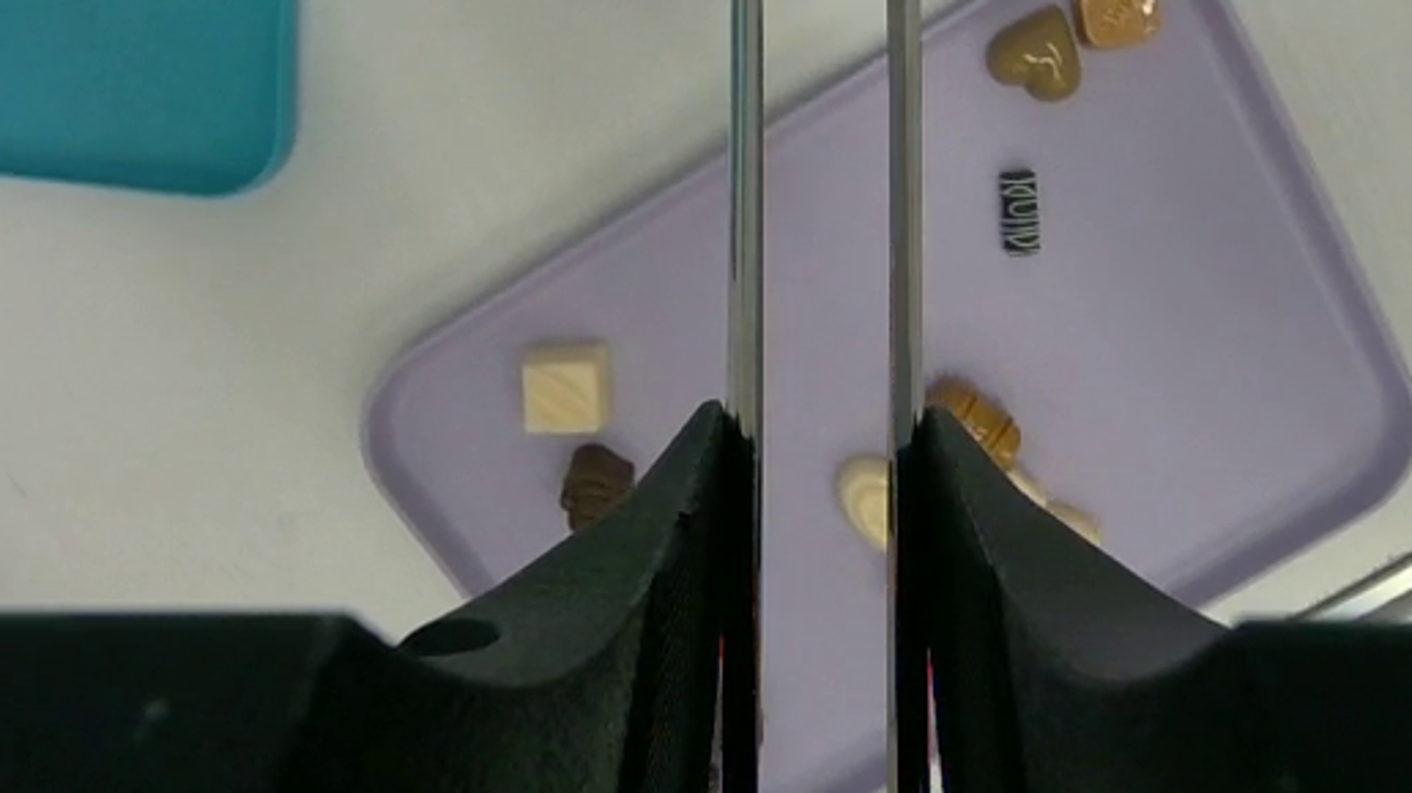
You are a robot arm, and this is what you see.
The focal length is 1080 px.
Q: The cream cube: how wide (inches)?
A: 1.1 in.
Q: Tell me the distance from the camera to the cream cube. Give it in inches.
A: 13.1 in.
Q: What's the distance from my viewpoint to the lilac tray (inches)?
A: 14.2 in.
